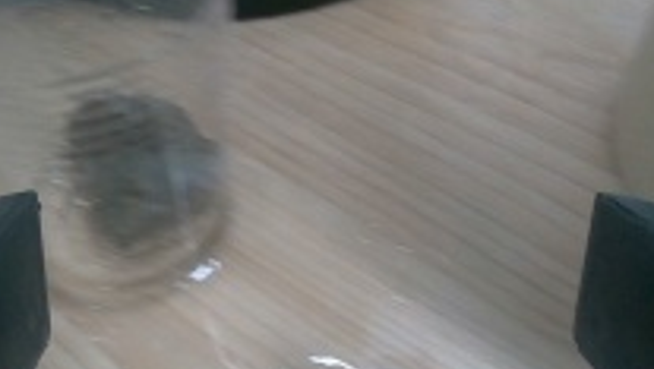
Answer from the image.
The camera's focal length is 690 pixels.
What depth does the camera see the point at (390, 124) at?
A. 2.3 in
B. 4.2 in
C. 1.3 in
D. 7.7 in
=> D. 7.7 in
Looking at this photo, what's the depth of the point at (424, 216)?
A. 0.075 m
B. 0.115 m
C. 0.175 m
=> C. 0.175 m
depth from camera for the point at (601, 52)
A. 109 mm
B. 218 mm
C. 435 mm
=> B. 218 mm
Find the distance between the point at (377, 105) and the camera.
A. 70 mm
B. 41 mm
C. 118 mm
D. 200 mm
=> D. 200 mm
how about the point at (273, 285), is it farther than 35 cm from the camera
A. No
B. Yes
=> A. No
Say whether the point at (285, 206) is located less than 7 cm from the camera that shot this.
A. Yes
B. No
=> B. No
